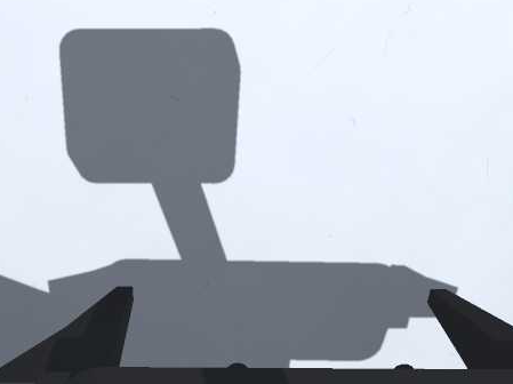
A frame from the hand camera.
Prompt: The gripper needs to line up with pixel column 192, row 121; what side-to-side move does that take? Round it.
Response: 3 cm left

Prompt: Along the gripper's pointing direction, how far is the fingertip plane from pixel column 192, row 121? Round it.
Response: 3 cm

Prompt: Vertically, in the gripper's view, how far is pixel column 192, row 121 from the jaws' center line? Round it.
Response: 5 cm up

